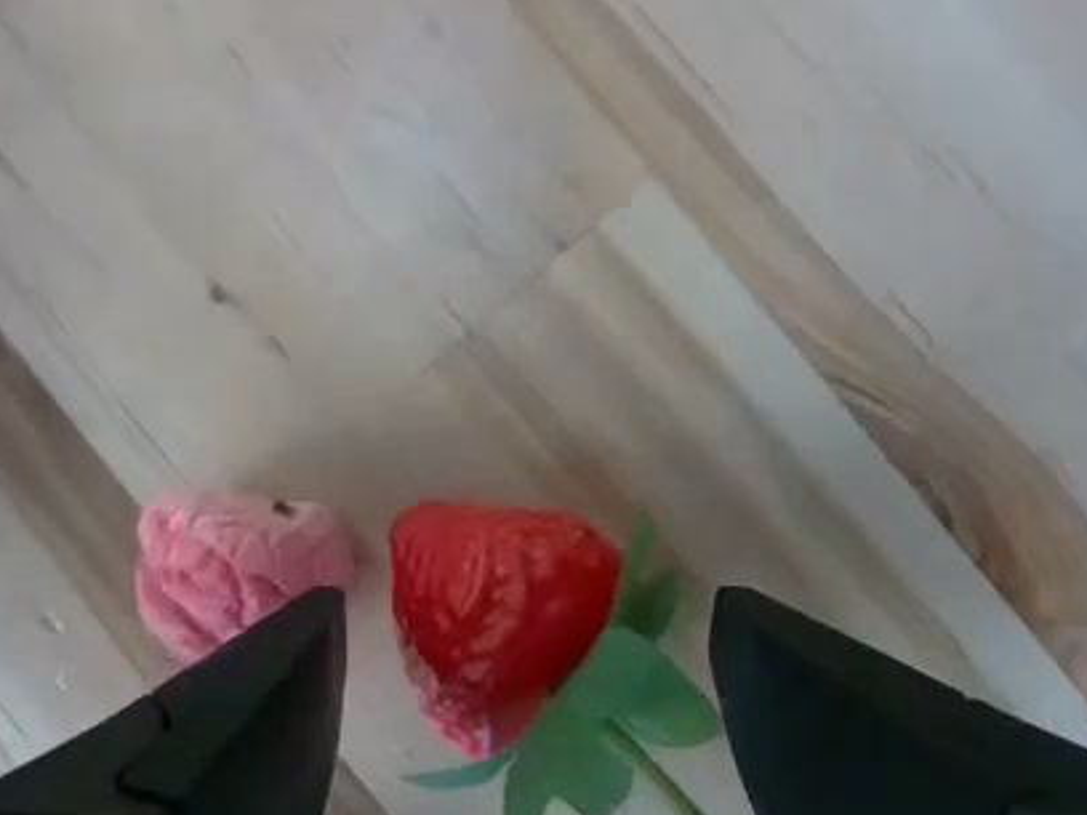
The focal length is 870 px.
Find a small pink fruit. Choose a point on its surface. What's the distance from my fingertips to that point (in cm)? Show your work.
Where the fingertips would meet: pixel (547, 633), depth ~ 11.0 cm
Small pink fruit: pixel (243, 571), depth ~ 10.6 cm
Forward = object depth - fingertip depth = 10.6 - 11.0 = -0.4 cm
Right of the fingertips ~ -3.8 cm
Down from the fingertips ~ -0.8 cm
Total distance = sqrt(forward**2 + right**2 + down**2) = sqrt((-0.4)**2 + (-3.8)**2 + (-0.8)**2) = 3.9 cm
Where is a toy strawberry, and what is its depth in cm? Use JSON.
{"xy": [502, 613], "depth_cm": 9.5}
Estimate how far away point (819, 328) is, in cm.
11.4
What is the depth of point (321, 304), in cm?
12.2
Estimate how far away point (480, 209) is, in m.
0.12
